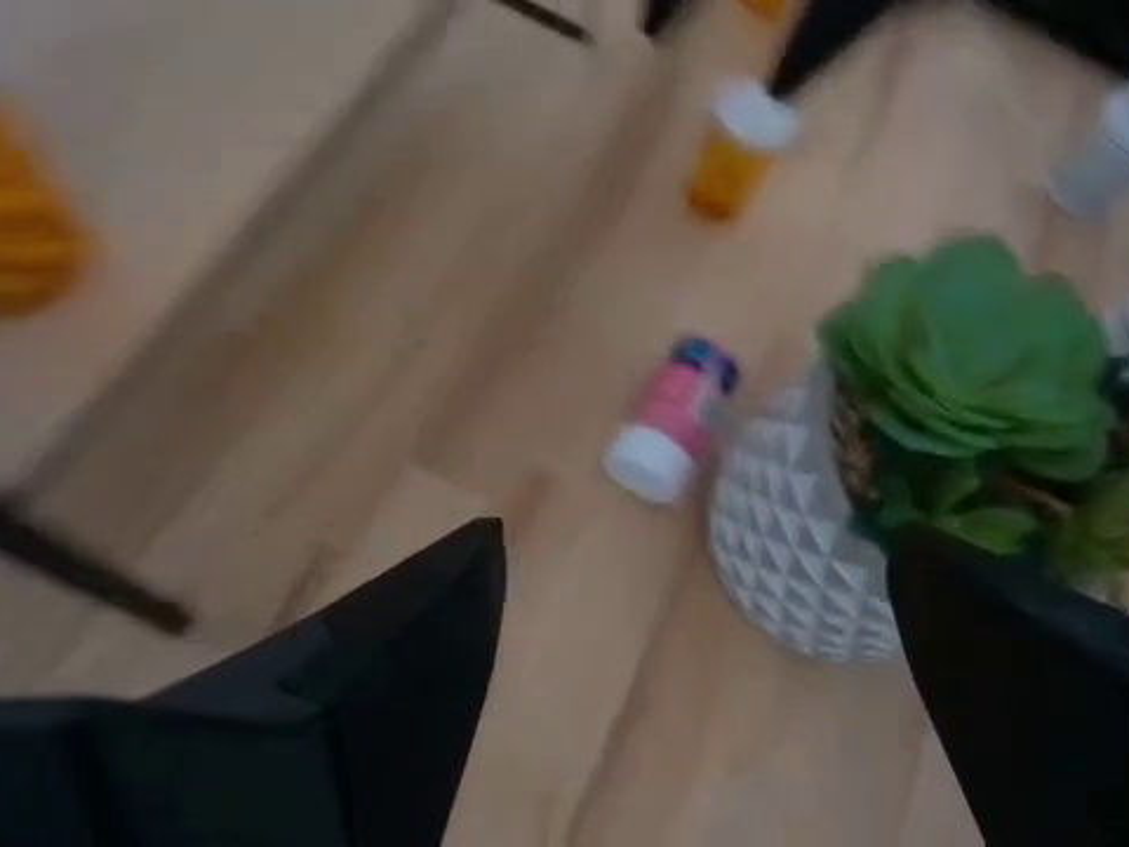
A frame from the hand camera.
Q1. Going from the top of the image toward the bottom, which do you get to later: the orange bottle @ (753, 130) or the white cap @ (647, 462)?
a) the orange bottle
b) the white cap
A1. b)

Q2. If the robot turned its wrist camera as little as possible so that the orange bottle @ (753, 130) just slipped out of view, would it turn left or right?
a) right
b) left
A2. b)

